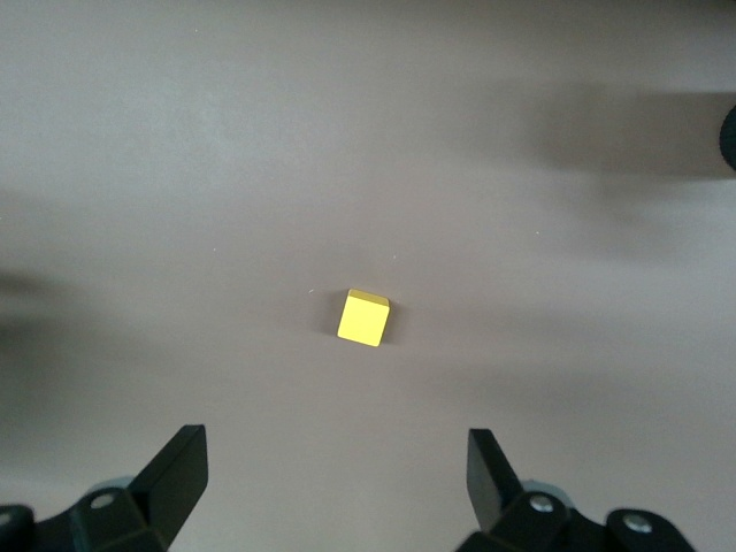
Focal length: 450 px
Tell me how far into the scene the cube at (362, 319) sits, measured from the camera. It's 0.512 meters away.
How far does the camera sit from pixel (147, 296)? Roughly 0.566 meters from the viewpoint.
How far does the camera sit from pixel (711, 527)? Roughly 0.591 meters from the viewpoint.
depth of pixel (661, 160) Roughly 0.516 meters.
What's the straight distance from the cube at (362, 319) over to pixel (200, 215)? Straight line: 0.238 meters.
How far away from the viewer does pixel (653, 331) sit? Its depth is about 0.550 meters.
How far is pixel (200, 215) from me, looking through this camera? Pixel (200, 215) sits about 0.547 meters away.
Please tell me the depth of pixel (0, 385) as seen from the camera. Around 0.594 meters.
